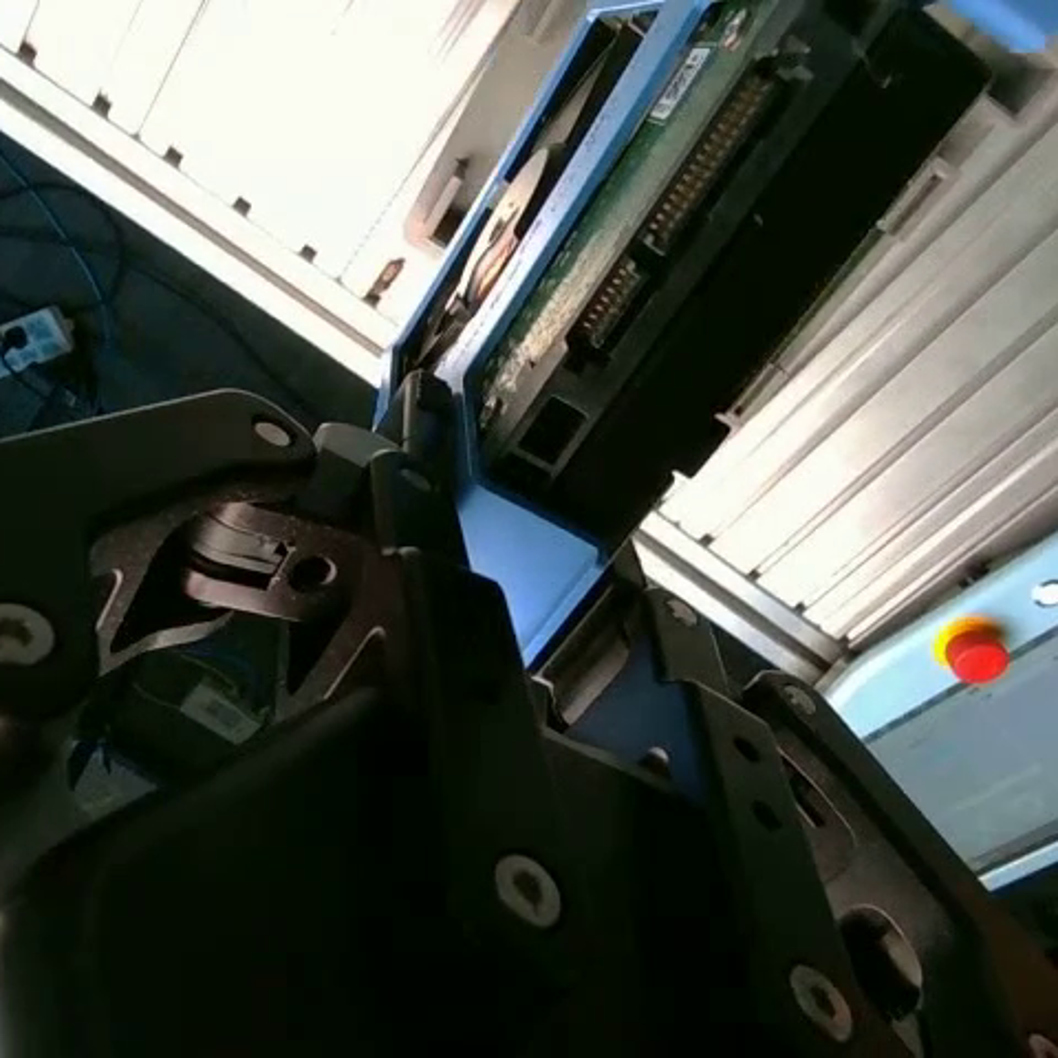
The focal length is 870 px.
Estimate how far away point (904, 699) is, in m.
0.523
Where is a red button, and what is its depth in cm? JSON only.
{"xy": [979, 655], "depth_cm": 47.7}
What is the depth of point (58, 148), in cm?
43.1
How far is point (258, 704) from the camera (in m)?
1.699
